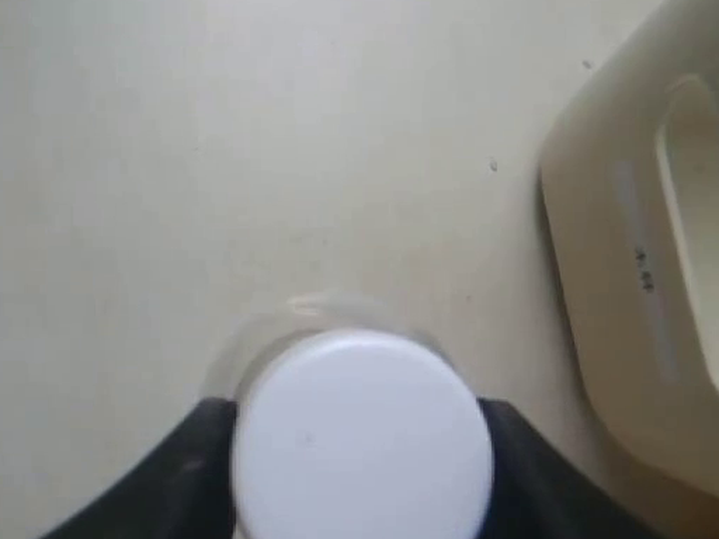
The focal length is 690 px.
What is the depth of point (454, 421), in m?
0.095
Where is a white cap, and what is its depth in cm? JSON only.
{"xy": [363, 483], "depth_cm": 9.0}
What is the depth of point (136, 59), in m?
0.252
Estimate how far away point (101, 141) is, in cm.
24.6
